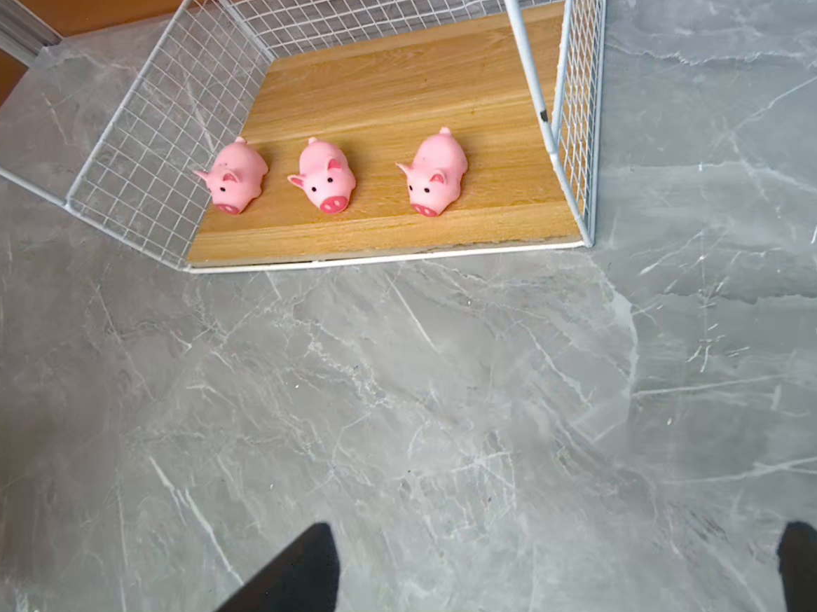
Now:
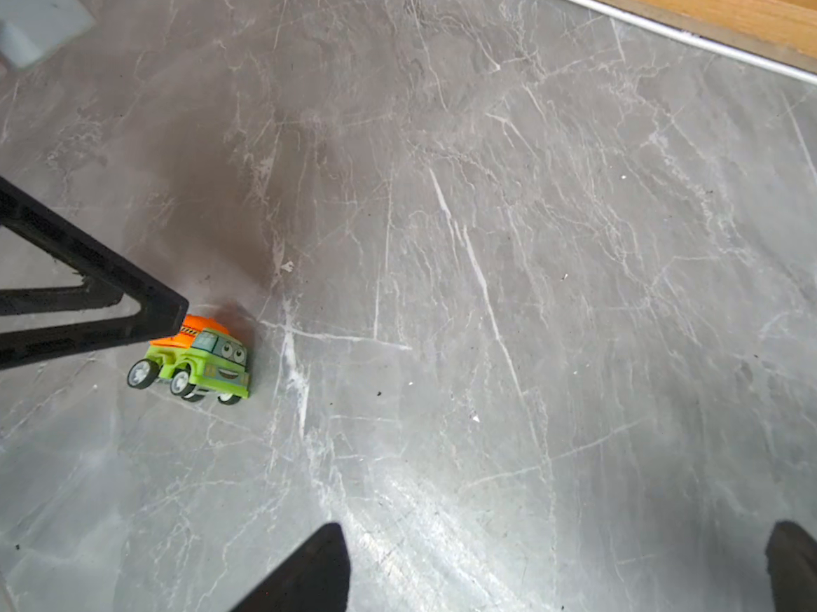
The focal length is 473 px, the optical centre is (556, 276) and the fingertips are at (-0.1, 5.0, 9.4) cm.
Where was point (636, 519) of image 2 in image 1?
out of view
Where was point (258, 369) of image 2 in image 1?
out of view
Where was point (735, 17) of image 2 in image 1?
[334, 241]
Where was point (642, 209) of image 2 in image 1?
[314, 404]
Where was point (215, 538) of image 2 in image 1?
out of view
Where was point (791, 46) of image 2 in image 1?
[371, 246]
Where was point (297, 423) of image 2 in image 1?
out of view
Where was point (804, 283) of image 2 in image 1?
[426, 400]
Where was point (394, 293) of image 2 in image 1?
[137, 583]
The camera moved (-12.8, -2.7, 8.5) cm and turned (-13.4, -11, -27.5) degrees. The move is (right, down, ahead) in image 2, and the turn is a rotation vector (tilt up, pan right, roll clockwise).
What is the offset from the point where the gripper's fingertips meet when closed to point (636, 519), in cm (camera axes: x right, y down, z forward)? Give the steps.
Same point in image 1: out of view, so can't triangulate
Depth ≈ 17.7 cm
Right of the camera ≈ 3.0 cm
Down from the camera ≈ 8.5 cm
Offset = (right, down, depth) − fingertips = (3.0, 8.5, 17.7) − (-0.1, 5.0, 9.4) = (3.1, 3.5, 8.3) cm
If I closed now, would that point be between the fingertips? no
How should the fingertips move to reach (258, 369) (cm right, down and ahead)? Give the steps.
Same point in image 1: out of view, so can't triangulate
Depth ≈ 23.8 cm
Right of the camera ≈ -15.0 cm
Down from the camera ≈ 4.4 cm
Offset = (right, down, depth) − fingertips = (-15.0, 4.4, 23.8) − (-0.1, 5.0, 9.4) = (-14.9, -0.6, 14.4) cm
If I closed now, would that point be between the fingertips? no
